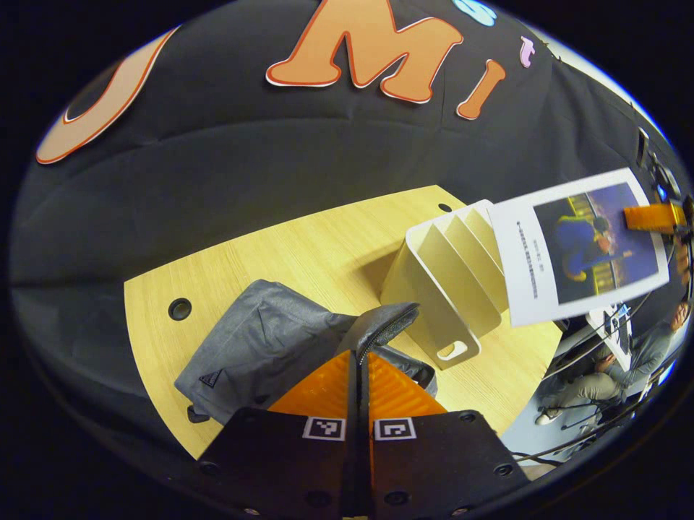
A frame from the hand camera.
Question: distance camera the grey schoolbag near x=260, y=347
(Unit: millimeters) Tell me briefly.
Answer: Along the camera's viewing axis, the grey schoolbag near x=260, y=347 is 359 mm out.

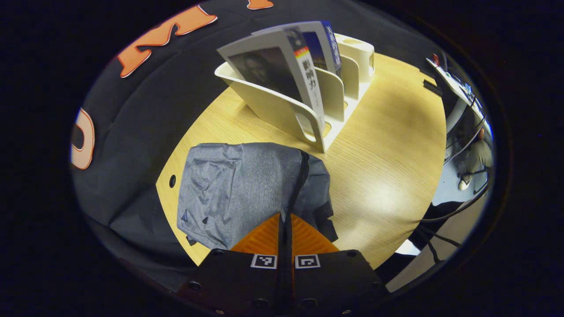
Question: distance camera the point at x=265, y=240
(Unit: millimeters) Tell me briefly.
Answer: Along the camera's viewing axis, the point at x=265, y=240 is 91 mm out.

